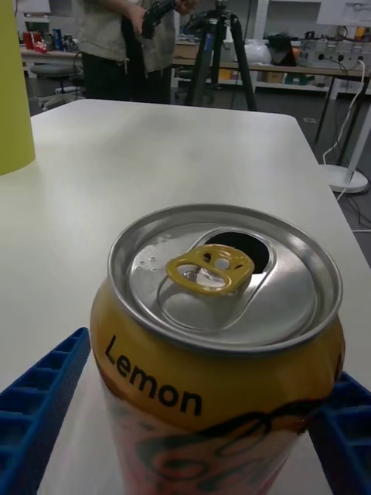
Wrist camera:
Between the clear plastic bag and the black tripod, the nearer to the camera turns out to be the black tripod.
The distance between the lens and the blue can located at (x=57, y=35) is 218cm.
